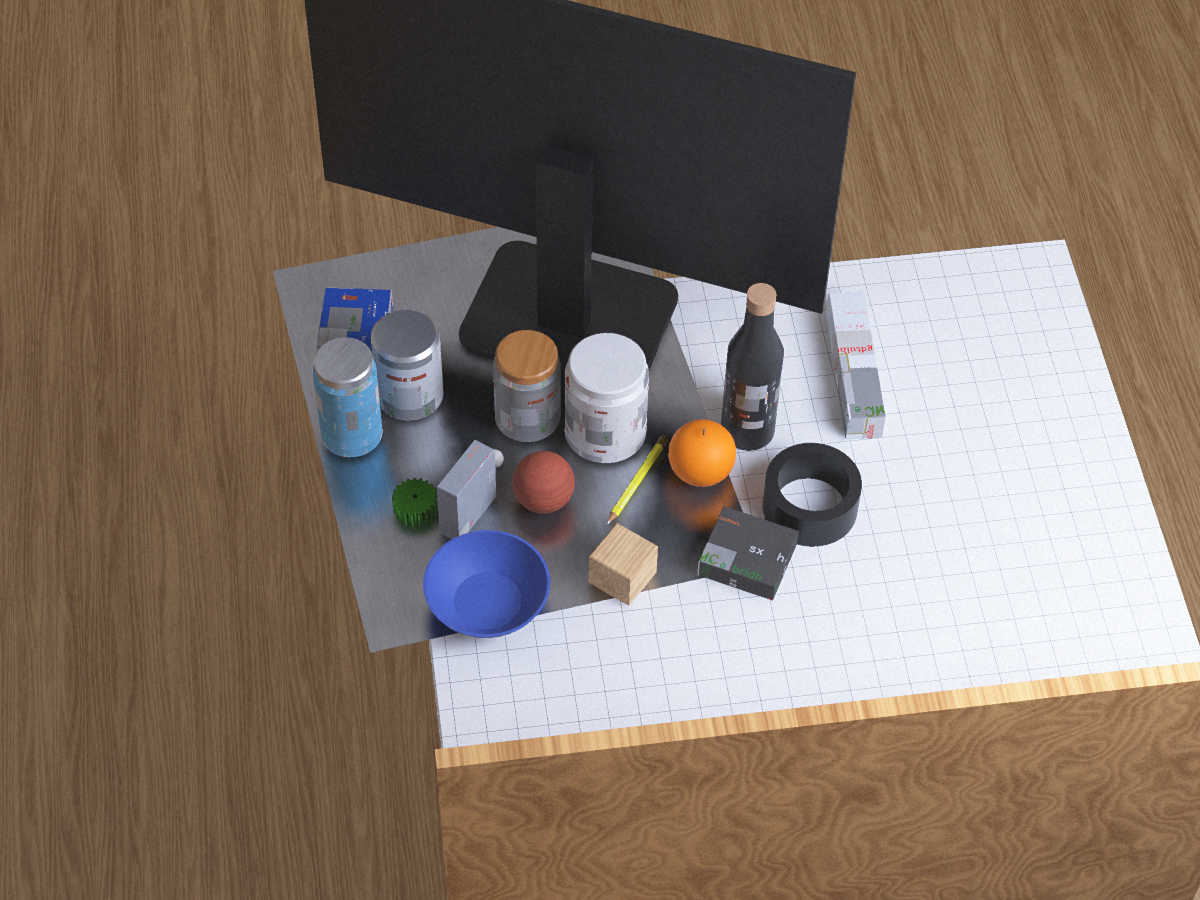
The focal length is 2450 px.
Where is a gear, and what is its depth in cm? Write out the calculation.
Location: (415, 502)
Edge pixels: (415, 478), (415, 525)
Span in the image = 525 − 478 = 47 px
Actual span ≈ 5.1 cm
Distance = focal length × actual span / span in the image = 2450 × 5.1 / 47 = 265.9 cm
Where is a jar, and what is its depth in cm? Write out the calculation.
Location: (606, 398)
Edge pixels: (607, 333), (607, 462)
Span in the image = 462 − 333 = 129 px
Actual span ≈ 14.4 cm
Distance = focal length × actual span / span in the image = 2450 × 14.4 / 129 = 273.5 cm
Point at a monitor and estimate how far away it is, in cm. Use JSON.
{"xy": [587, 154], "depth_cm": 255.6}
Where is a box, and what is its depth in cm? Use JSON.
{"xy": [855, 365], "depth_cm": 270.5}
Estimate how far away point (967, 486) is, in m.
2.66
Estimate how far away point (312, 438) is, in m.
3.77
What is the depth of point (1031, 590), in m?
2.58
